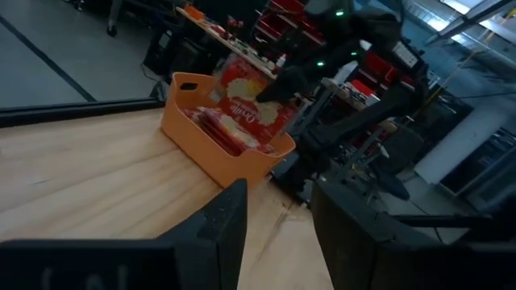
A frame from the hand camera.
How far apart are the fingertips and the orange basket at column 226, row 167? Roughly is fine. 39 cm
